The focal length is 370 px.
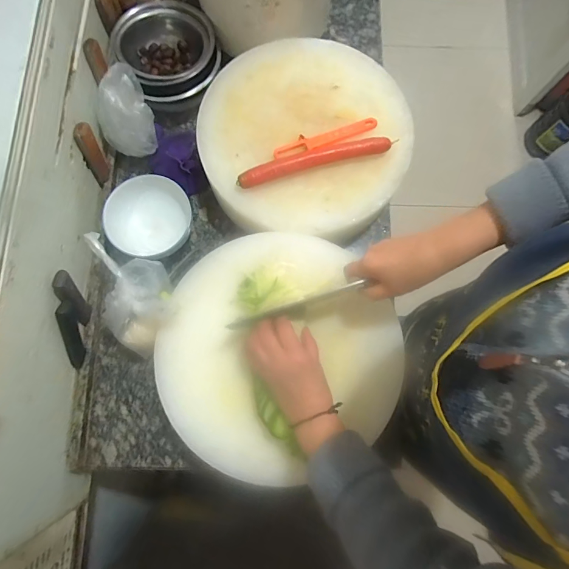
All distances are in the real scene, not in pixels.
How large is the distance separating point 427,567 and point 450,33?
2.060 metres

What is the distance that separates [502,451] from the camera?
0.241 m

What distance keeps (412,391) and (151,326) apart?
15.49 inches

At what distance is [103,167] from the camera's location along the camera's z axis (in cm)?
66.2

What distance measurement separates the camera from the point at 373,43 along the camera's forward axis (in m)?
0.797

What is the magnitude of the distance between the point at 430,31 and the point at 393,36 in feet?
0.608

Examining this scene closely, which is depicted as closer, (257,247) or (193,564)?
(257,247)

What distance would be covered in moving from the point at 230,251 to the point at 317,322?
0.585 feet

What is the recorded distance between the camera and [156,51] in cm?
71.6

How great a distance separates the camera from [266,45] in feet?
2.167

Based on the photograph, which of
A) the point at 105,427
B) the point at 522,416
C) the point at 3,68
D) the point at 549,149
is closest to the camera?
the point at 522,416

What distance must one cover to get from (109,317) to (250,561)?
1.811 ft

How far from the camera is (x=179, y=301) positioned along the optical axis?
1.848 feet

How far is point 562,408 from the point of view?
0.211 meters

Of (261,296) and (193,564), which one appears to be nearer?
(261,296)

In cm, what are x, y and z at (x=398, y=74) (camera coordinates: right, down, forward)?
(53.2, -98.0, 171.1)

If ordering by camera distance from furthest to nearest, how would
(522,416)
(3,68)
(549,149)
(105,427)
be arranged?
(549,149) → (105,427) → (3,68) → (522,416)

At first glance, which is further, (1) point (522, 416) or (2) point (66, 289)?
(2) point (66, 289)

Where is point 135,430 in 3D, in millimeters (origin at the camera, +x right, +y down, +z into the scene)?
(-250, 246, 616)

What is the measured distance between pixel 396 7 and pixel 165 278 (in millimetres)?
1844

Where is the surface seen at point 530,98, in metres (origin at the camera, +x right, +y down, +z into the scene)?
(1.061, -0.801, 1.582)

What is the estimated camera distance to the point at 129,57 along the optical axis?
28.49 inches

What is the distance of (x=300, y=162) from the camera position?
597mm
